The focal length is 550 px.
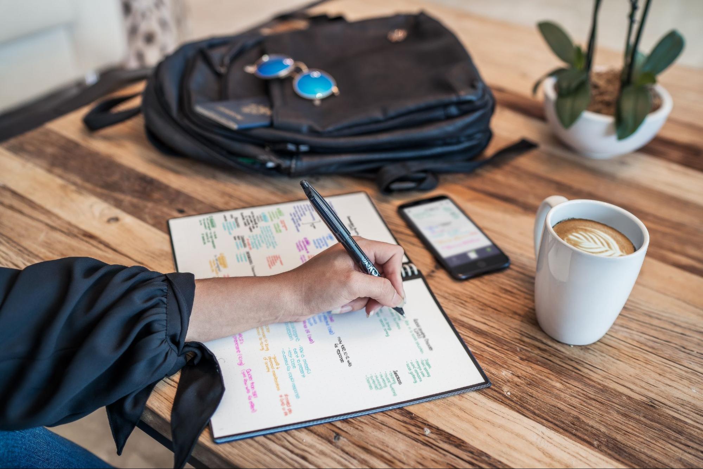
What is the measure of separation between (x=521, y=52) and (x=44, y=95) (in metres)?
1.89

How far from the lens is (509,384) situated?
0.58 metres

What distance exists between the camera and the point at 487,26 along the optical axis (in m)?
1.39

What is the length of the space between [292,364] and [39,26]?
1.85 m

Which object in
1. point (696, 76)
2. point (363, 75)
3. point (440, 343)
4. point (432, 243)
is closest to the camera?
point (440, 343)

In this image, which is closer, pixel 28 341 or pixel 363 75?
pixel 28 341

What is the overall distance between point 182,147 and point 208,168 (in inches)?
2.1

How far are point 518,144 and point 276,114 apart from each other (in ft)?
1.34

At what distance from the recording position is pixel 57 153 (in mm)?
904

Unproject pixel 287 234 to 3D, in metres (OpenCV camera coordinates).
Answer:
(-0.09, 0.00, 0.76)

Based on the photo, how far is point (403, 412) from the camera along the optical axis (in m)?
0.54

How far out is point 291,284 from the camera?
62cm

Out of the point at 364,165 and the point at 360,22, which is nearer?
the point at 364,165

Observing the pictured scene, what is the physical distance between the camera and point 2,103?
1965 mm

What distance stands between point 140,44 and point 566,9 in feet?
8.22

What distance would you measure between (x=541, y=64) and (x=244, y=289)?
0.91 m

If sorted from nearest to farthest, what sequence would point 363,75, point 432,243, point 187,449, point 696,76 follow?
point 187,449 → point 432,243 → point 363,75 → point 696,76

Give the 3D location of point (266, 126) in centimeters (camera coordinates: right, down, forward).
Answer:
(-13, -17, 85)

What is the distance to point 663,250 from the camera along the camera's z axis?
763 millimetres

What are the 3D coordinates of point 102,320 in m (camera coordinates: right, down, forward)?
(-0.24, 0.08, 0.53)

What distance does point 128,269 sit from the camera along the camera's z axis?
0.58 m

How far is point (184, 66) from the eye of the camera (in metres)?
0.97

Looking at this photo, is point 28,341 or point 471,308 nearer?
point 28,341
